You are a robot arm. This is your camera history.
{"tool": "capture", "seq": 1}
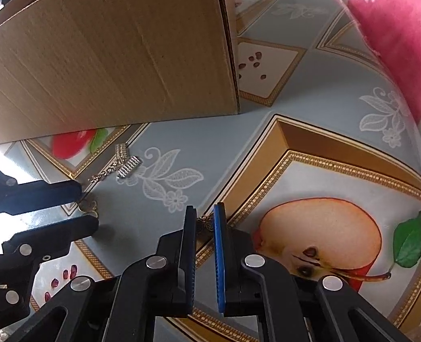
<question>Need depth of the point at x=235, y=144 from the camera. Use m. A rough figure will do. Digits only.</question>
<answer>0.15</answer>
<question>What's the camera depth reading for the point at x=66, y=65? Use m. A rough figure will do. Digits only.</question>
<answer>0.12</answer>
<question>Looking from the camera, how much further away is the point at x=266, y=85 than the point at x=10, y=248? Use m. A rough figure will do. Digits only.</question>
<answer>0.07</answer>
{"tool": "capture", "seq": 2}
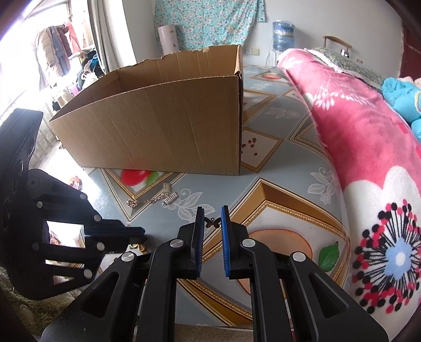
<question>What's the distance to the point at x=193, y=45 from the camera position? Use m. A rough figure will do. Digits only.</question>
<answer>1.55</answer>
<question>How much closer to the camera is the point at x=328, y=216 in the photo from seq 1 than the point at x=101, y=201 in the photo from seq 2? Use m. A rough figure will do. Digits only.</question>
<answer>0.07</answer>
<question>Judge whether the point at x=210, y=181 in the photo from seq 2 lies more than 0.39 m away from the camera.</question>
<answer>No.</answer>
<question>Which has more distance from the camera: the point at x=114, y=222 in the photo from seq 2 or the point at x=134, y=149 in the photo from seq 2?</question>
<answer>point at x=134, y=149 in the photo from seq 2</answer>
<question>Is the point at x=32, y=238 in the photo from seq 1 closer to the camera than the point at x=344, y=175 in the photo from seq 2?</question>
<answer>Yes.</answer>
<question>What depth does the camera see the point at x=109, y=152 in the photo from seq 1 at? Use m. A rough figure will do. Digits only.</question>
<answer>0.17</answer>
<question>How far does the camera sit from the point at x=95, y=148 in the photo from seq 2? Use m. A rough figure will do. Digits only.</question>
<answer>0.18</answer>
